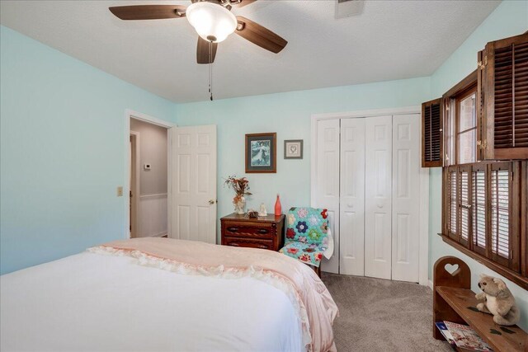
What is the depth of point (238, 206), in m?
3.27
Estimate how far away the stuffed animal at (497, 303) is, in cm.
140.1
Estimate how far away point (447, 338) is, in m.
1.74
